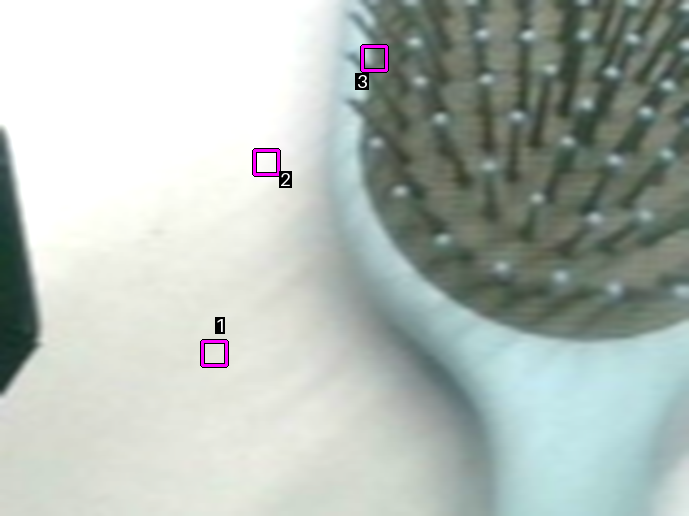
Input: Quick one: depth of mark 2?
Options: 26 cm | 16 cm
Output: 16 cm
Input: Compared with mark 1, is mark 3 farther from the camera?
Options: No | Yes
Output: No
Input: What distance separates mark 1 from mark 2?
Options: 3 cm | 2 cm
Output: 3 cm
